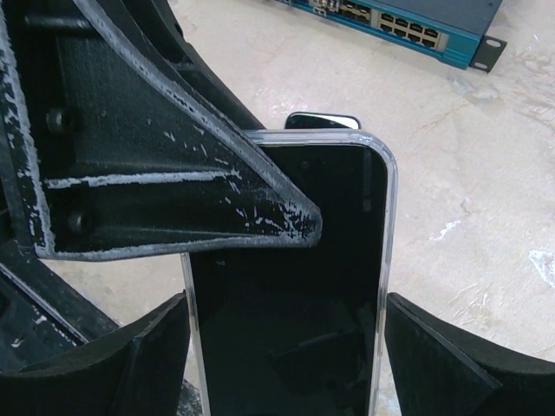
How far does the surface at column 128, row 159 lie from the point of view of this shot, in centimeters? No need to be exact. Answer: It's 11 cm away.
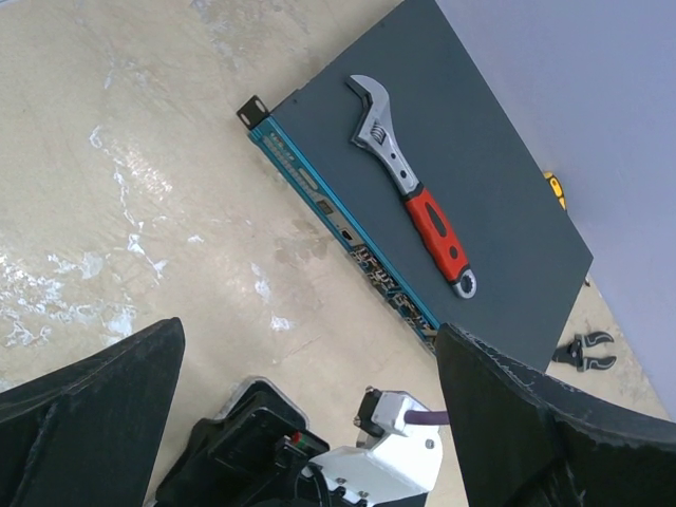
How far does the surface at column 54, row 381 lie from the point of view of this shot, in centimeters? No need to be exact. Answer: It's 9 cm away.
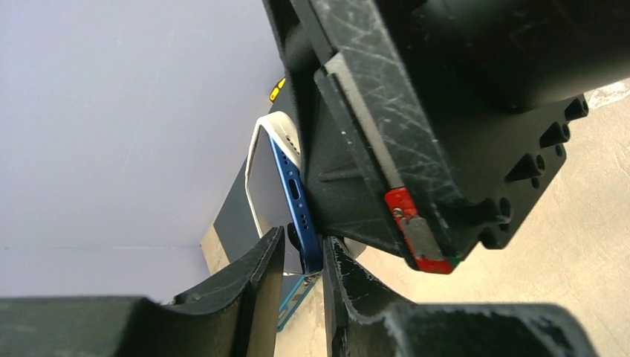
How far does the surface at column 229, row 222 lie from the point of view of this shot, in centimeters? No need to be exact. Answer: It's 69 cm away.
